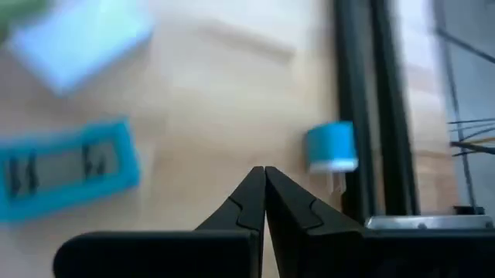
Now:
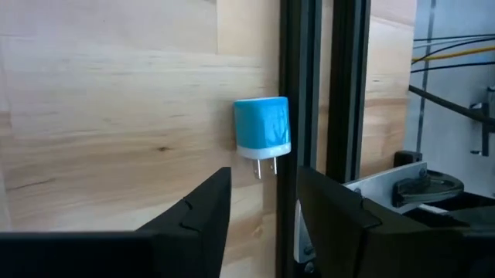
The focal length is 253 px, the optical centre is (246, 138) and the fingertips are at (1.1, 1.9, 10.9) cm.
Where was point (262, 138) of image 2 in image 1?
[331, 151]
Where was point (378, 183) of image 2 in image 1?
[443, 225]
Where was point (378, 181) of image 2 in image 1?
[443, 222]
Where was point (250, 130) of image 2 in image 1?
[320, 145]
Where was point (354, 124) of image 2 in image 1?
[407, 168]
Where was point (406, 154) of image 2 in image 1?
[466, 207]
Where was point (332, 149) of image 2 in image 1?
[389, 187]
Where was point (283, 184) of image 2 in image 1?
[349, 206]
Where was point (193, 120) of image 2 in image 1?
[277, 143]
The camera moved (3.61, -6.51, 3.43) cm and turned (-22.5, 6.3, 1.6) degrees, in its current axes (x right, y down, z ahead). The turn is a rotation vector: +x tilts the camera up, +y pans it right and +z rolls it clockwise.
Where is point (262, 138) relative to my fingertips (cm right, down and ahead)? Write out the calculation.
Same point in image 1: (331, 151)
Lens distortion: small
Without the rotation = (331, 151) rotated by (22.5, -6.3, -1.6) degrees = (304, 47)
Disparity in y = 47 − 138 = -91 px
Pixels from centre = 47 − 138 = -91 px
Depth = (focal length × move down − pixels from centre × move ahead) ÷ disparity = (253 × (-6.51) − (-91) × 3.43) ÷ (-91) = (-1647.03 − (-312.13)) ÷ (-91) = -1334.9 ÷ (-91) = 14.7 cm
Right of the camera = (x − centre x) × depth ÷ focal length = (262 − 246) × 14.7 ÷ 253 = 0.9 cm
Down from the camera = (y − centre y) × depth ÷ focal length = (138 − 138) × 14.7 ÷ 253 = 0.0 cm
From the fingertips = (right, down, depth) − fingertips = (0.9, 0.0, 14.7) − (1.1, 1.9, 10.9) = (-0.2, -1.9, 3.8) cm
Would closing now pinch that exact spot? no
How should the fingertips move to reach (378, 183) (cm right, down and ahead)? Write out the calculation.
Same point in image 1: (443, 225)
Lens distortion: small
Without the rotation = (443, 225) rotated by (22.5, -6.3, -1.6) degrees = (395, 115)
Disparity in y = 115 − 183 = -68 px
Pixels from centre = 115 − 138 = -23 px
Depth = (focal length × move down − pixels from centre × move ahead) ÷ disparity = (253 × (-6.51) − (-23) × 3.43) ÷ (-68) = (-1647.03 − (-78.89)) ÷ (-68) = -1568.14 ÷ (-68) = 23.1 cm
Right of the camera = (x − centre x) × depth ÷ focal length = (378 − 246) × 23.1 ÷ 253 = 12.1 cm
Down from the camera = (y − centre y) × depth ÷ focal length = (183 − 138) × 23.1 ÷ 253 = 4.1 cm
From the fingertips = (right, down, depth) − fingertips = (12.1, 4.1, 23.1) − (1.1, 1.9, 10.9) = (11.0, 2.2, 12.2) cm
Would closing now pinch that exact spot? no
